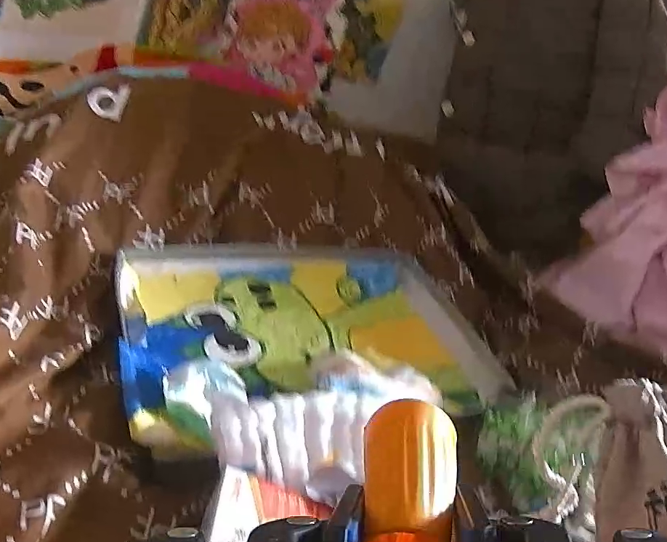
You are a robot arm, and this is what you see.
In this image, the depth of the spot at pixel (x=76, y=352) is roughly 39.4 cm.
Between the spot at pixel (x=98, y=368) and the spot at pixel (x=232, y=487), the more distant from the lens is the spot at pixel (x=98, y=368).
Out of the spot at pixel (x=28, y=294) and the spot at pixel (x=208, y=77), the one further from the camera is the spot at pixel (x=208, y=77).
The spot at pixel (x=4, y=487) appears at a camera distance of 26.3 cm.
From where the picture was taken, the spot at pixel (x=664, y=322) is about 54.1 cm away.
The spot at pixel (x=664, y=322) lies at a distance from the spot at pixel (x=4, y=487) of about 64.7 cm.
